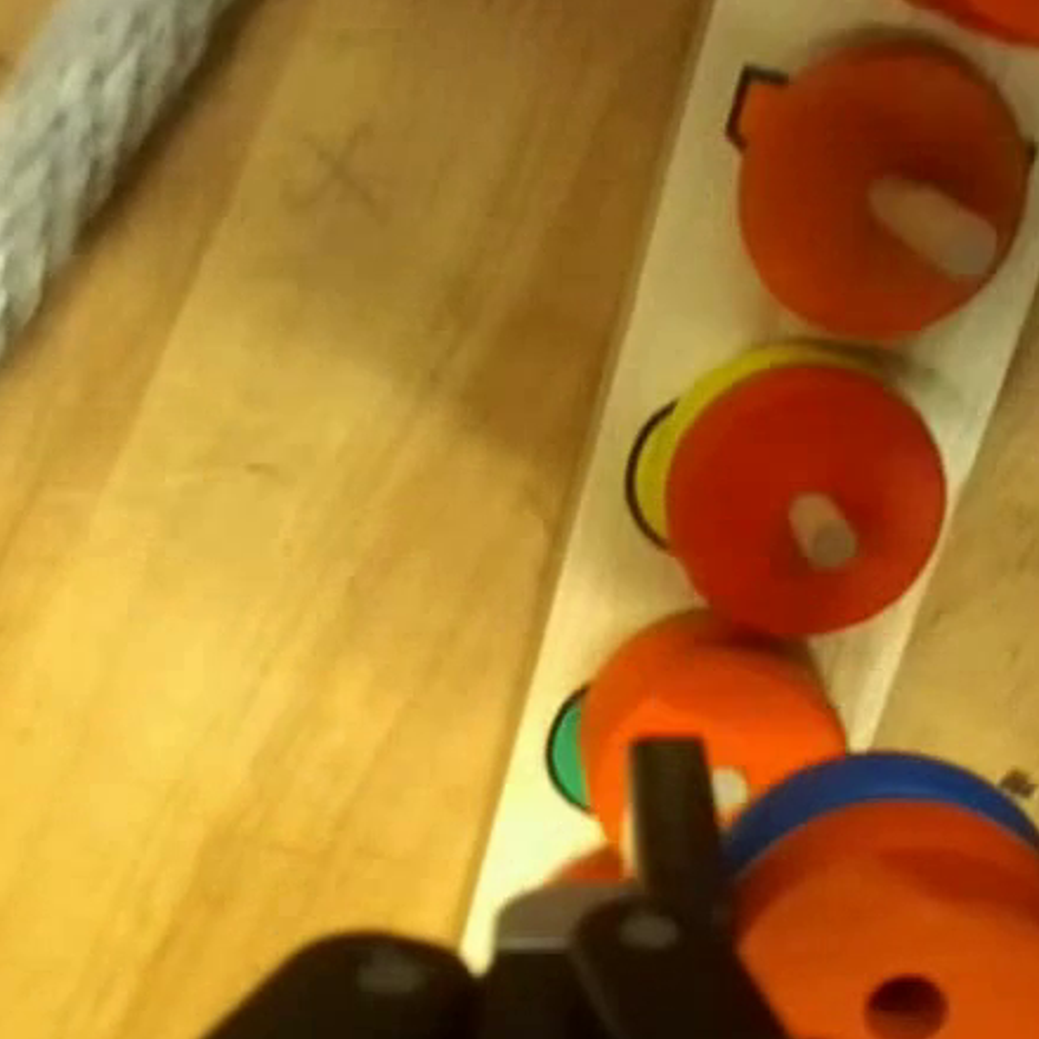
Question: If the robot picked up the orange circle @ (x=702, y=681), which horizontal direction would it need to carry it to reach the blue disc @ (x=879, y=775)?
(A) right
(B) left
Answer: A

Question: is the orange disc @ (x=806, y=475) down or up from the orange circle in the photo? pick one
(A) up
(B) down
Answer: A

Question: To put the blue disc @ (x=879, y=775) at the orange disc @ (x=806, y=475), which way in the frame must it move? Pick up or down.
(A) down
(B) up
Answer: B

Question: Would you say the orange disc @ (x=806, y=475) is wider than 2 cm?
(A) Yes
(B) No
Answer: A

